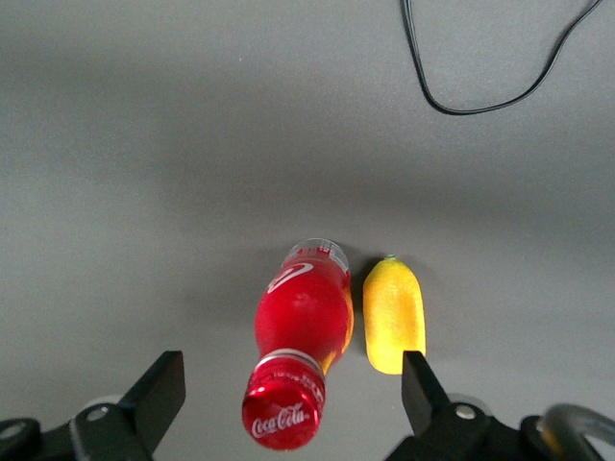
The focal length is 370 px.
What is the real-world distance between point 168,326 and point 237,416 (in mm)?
100

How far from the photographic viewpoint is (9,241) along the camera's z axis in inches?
12.22

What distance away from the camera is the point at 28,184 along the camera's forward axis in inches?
11.88

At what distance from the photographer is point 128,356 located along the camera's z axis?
0.320 m

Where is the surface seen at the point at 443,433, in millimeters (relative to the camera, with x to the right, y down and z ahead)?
(31, 47, 86)

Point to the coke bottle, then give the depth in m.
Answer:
[303,322], 0.162 m

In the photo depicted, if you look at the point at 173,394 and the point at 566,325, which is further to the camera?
the point at 566,325

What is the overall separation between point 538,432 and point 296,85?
0.834ft

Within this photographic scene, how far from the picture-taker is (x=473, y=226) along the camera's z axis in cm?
28.4

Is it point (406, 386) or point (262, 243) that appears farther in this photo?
point (262, 243)

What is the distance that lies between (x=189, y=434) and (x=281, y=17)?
35.4 cm

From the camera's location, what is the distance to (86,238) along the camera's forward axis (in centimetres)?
30.5

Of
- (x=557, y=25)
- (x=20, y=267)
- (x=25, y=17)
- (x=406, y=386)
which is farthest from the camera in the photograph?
(x=20, y=267)

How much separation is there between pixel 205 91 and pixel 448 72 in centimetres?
18.1

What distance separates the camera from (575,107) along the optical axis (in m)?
0.266

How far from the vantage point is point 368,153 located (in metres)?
0.280

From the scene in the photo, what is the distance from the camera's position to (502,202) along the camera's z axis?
28.0 centimetres

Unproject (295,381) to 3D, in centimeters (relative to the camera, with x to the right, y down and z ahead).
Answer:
(-0.5, 4.9, 11.9)
